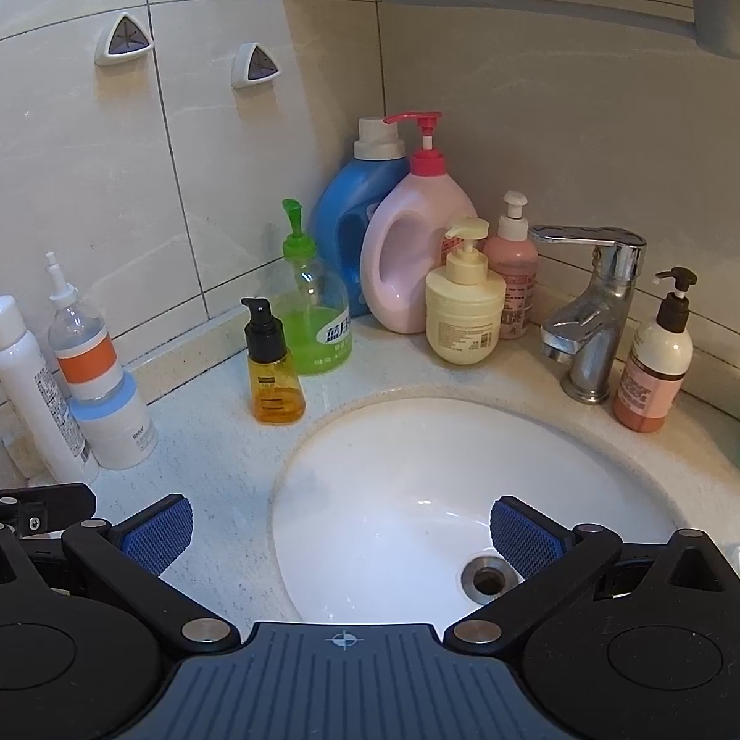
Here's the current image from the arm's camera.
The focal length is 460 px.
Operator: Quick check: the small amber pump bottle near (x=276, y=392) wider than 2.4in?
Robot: no
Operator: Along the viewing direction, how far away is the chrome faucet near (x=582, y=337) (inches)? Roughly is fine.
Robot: approx. 11in
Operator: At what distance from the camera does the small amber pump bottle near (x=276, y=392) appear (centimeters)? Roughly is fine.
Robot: approx. 38cm
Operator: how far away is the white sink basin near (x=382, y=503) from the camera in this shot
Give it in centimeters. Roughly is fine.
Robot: approx. 47cm
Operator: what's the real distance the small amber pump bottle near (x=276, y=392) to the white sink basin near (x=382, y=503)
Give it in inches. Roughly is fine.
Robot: approx. 7in
